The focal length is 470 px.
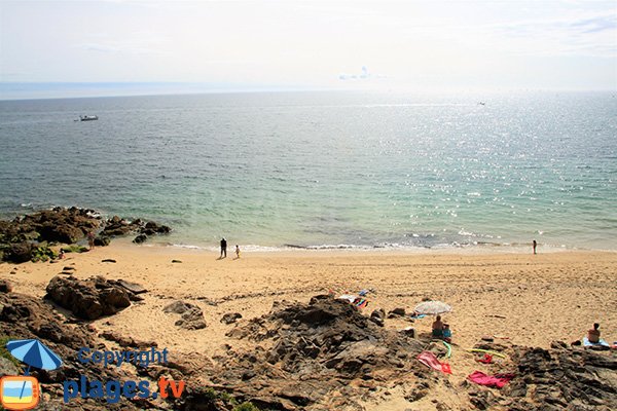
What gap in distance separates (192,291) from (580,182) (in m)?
48.2

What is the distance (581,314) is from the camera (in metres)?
21.8

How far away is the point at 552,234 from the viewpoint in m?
38.2

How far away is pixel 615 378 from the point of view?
13812 mm

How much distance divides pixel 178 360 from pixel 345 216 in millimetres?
29594

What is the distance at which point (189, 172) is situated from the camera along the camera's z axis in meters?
65.1

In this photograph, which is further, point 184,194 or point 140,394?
point 184,194

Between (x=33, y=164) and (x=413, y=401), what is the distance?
71987 millimetres

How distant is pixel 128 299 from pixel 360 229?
22202 millimetres

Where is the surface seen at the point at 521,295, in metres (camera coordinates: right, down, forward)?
(11.07, 4.67, 24.42)

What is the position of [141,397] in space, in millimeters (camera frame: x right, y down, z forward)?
(-4436, 5091, 12492)

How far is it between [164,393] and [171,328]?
22.9ft

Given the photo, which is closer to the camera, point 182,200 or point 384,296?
point 384,296

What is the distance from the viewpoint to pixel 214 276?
1089 inches

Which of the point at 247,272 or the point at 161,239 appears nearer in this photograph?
the point at 247,272

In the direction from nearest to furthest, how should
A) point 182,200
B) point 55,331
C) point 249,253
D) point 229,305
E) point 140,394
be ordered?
point 140,394 → point 55,331 → point 229,305 → point 249,253 → point 182,200

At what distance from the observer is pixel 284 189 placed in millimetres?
54250

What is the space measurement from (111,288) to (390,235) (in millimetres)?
23026

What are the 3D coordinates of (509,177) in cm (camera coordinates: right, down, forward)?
(2545, -358, 5956)

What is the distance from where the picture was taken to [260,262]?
31.5m

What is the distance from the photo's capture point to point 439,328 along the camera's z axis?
18594 millimetres

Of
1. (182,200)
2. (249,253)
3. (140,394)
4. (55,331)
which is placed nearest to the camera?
(140,394)

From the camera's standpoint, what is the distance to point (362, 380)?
537 inches
